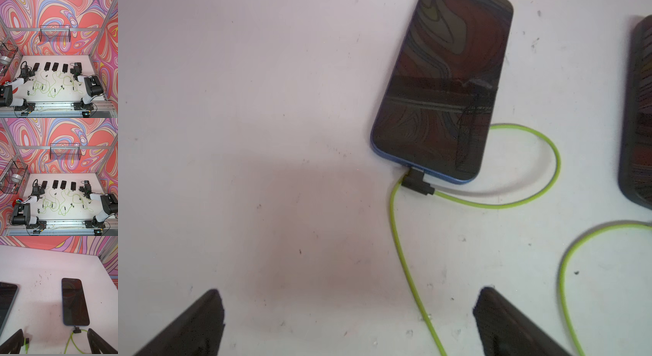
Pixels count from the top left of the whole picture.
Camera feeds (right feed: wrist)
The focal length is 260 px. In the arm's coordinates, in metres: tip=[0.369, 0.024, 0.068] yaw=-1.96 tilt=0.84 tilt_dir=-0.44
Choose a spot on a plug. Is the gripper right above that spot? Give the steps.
Plug: at (416, 182)
Spot straight below the gripper: (342, 290)
Gap right in the picture ≈ 0.047 m
Gap up in the picture ≈ 0.059 m
Picture right, in the arm's axes = (cos(yaw), sin(yaw)) = (cos(-1.96), sin(-1.96)) = (-0.379, -0.925)
Picture up, in the arm's axes = (-sin(yaw), cos(yaw)) = (0.925, -0.379)
Move = gap right × picture right + gap up × picture up = 0.047 × (-0.379, -0.925) + 0.059 × (0.925, -0.379) = (0.037, -0.066) m
Goal = tip + move = (0.369, 0.024) + (0.037, -0.066) = (0.406, -0.042) m
Length of the move = √(0.037² + (-0.066)²) = 0.076 m
Lined up (within 0.02 m)? 0.076 ≥ 0.02, so no
